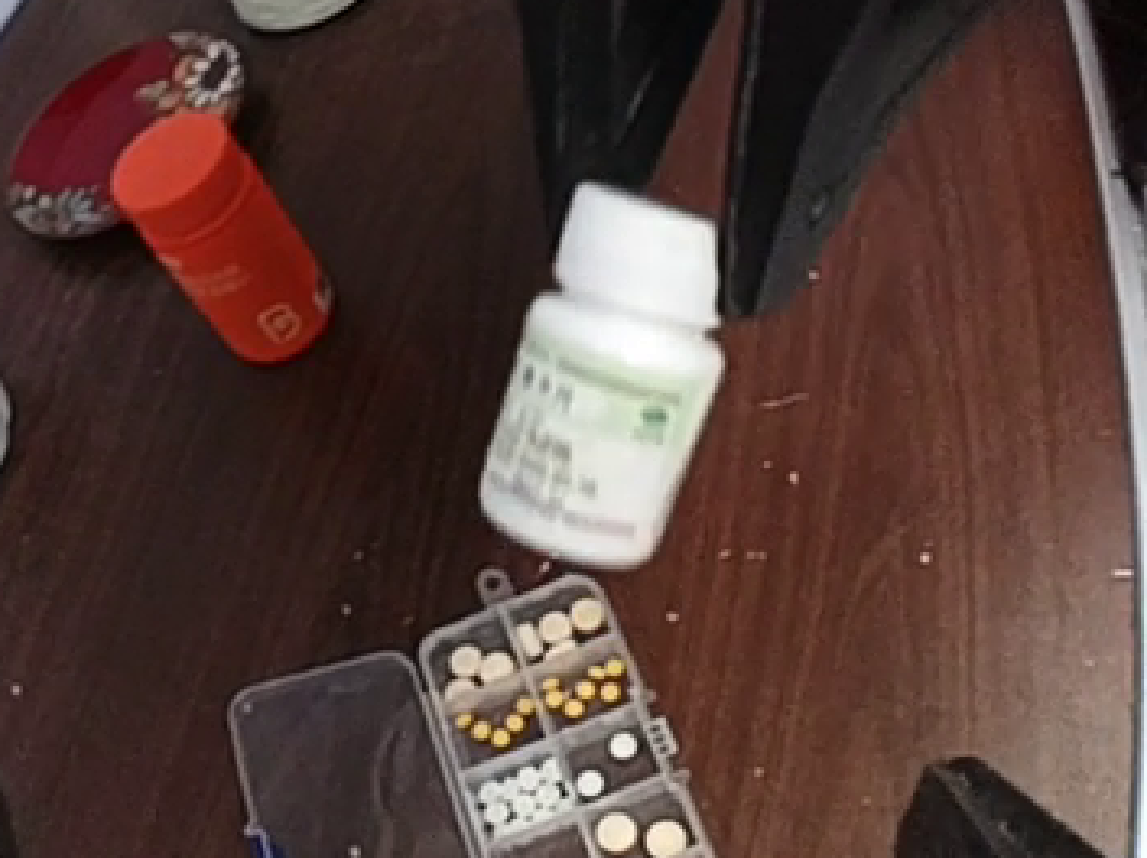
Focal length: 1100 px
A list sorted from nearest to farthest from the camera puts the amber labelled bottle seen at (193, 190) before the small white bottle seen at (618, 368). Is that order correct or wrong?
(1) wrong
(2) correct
(1)
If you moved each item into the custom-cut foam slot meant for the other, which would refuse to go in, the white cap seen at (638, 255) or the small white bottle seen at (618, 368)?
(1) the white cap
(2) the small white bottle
(2)
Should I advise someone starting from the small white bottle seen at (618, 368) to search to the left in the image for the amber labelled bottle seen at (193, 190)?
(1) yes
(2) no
(1)
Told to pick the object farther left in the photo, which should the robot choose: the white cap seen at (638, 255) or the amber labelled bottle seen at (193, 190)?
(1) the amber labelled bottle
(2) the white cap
(1)
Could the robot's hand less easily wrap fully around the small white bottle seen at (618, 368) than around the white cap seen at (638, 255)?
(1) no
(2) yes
(2)
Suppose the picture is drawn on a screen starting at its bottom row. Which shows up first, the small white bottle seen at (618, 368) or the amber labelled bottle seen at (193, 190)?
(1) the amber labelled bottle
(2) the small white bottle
(2)
